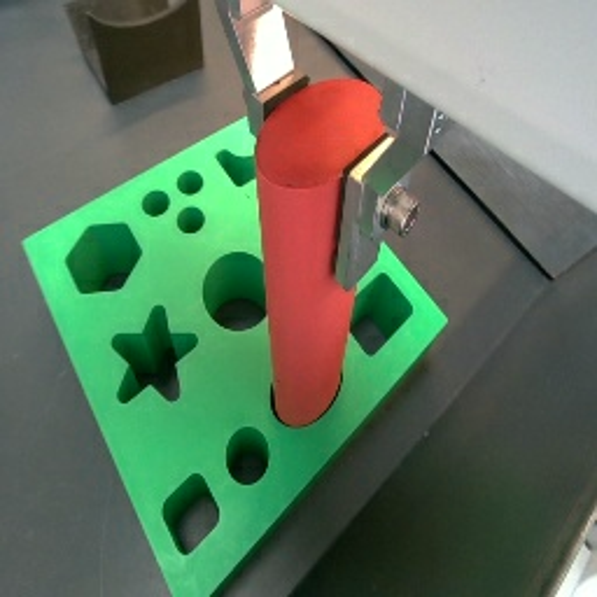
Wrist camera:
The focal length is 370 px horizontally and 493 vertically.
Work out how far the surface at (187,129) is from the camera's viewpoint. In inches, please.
16.0 in
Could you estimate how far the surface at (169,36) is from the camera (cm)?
40.9 cm
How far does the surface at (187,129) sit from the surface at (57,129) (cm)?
13.6 cm
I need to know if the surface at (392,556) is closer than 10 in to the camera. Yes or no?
yes
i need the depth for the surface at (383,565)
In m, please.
0.195 m
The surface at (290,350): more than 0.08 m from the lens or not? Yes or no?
yes
